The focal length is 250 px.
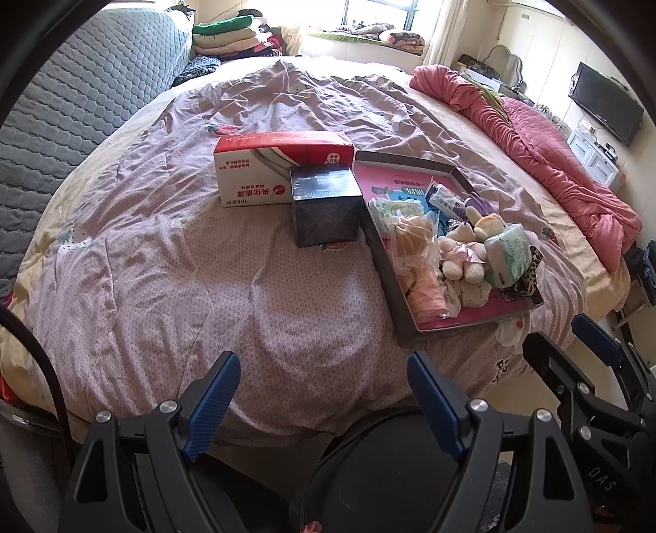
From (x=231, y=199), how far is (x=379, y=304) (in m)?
0.23

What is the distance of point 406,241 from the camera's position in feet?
0.75

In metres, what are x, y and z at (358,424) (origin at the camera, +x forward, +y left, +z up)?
(0.215, -0.031, -0.132)

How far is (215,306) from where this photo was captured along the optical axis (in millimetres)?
227

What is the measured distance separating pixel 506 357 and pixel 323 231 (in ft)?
0.95

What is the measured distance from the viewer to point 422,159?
1.256 ft

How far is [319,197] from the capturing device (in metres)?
0.24

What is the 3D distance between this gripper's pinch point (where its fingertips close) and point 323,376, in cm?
9.6

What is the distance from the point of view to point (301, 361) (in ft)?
0.70

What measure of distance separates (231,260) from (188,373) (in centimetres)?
13.0

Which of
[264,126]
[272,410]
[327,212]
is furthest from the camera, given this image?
[264,126]

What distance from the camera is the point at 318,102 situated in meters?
0.53

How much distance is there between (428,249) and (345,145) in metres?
0.17

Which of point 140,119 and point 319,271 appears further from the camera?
point 140,119

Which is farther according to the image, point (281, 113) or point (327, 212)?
point (281, 113)

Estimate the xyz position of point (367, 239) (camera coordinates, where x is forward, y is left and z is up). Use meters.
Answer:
(0.295, -0.050, 0.056)

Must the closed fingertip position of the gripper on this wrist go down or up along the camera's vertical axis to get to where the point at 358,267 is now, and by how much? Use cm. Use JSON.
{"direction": "up", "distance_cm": 5.7}

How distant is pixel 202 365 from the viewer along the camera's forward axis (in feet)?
0.64

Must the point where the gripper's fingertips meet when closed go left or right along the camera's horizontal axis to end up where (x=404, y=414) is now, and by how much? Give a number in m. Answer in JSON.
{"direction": "right", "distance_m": 0.074}

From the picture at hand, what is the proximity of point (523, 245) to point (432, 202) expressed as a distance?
15.0cm

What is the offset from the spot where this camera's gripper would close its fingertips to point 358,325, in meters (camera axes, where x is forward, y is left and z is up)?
(0.107, -0.031, -0.002)

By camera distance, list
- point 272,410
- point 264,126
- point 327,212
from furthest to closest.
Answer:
point 264,126, point 327,212, point 272,410

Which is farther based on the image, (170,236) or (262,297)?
(170,236)

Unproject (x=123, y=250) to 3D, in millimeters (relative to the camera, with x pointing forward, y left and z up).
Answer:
(244, 259, 46)

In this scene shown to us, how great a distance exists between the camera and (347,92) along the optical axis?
0.66 metres

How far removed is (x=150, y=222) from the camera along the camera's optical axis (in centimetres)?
27.8

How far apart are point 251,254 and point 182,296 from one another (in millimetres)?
90
